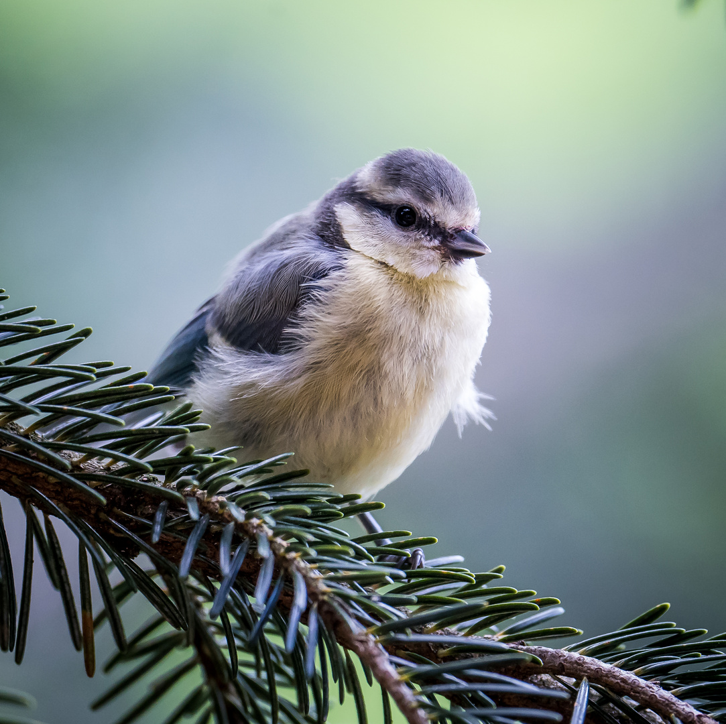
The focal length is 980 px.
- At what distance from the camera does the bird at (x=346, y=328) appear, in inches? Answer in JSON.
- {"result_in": 6.1}
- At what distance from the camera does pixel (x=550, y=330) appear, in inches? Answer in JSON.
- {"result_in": 9.1}
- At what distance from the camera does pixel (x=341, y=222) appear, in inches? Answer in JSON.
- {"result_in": 7.1}
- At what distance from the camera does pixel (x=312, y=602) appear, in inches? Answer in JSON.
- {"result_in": 4.0}
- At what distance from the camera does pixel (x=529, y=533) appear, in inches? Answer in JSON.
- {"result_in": 8.3}
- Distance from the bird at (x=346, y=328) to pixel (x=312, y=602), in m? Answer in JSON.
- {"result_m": 0.062}
